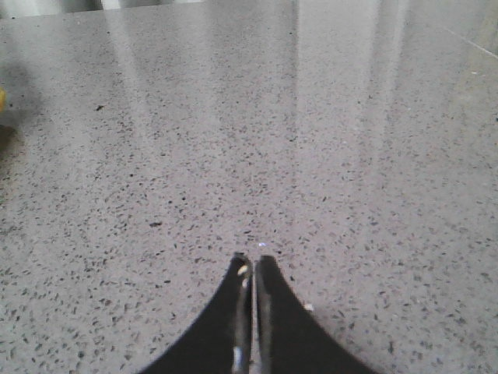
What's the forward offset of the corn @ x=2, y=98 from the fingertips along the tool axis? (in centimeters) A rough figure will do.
19 centimeters
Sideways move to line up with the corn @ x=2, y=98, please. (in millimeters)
left 184 millimeters
